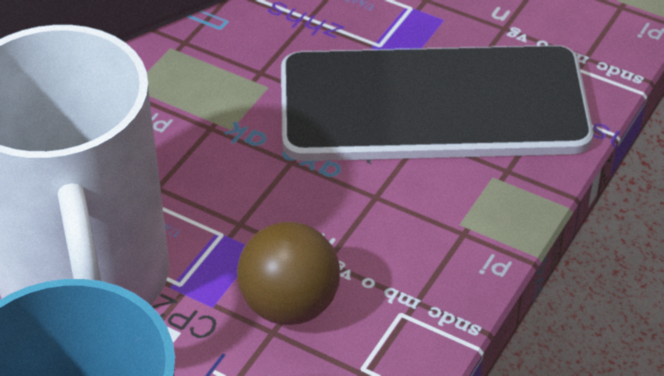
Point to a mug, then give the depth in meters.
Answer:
(84, 182), 0.592 meters

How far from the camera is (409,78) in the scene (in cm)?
75.1

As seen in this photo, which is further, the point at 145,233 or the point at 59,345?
the point at 145,233

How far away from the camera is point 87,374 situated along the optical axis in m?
0.562

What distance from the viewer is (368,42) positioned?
2.564 feet

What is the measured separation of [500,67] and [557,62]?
0.092ft

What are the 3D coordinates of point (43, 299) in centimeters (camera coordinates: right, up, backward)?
(-9.8, -3.8, -53.4)

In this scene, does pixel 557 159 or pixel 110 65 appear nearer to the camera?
pixel 110 65

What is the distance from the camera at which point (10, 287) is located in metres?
0.647

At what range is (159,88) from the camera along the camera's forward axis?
0.759 meters

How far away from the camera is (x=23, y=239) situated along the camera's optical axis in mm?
615

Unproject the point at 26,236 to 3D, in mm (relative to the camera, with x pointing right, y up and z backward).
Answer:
(-119, -19, -613)

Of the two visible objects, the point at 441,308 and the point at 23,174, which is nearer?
the point at 23,174

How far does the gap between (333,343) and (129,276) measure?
89mm

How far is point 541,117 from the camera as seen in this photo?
28.85 inches

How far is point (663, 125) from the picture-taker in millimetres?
1090

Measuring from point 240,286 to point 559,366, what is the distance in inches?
28.80

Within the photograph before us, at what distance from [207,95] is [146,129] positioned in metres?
0.149
